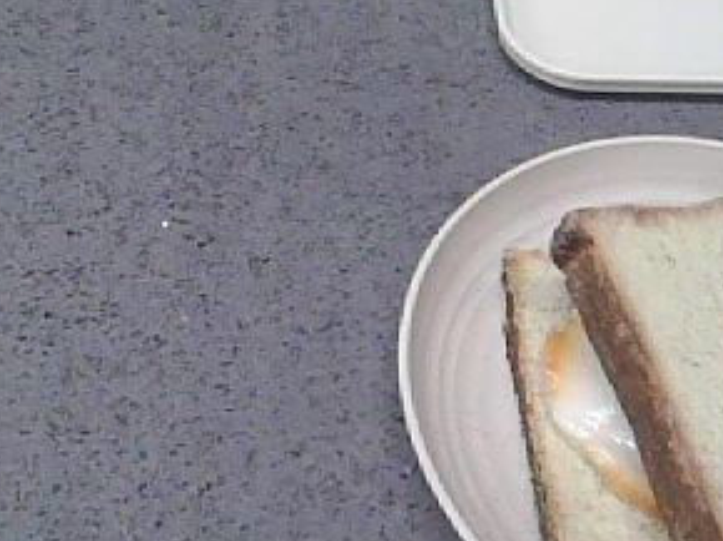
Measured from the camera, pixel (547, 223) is 0.422 m away.
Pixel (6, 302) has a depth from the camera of 0.399 m.
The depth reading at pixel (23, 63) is 0.466 m.
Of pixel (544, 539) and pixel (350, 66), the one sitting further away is pixel (350, 66).
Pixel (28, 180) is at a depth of 0.430 m.
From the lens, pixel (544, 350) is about 0.375 m away.
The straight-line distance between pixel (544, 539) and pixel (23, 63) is 0.263 m.
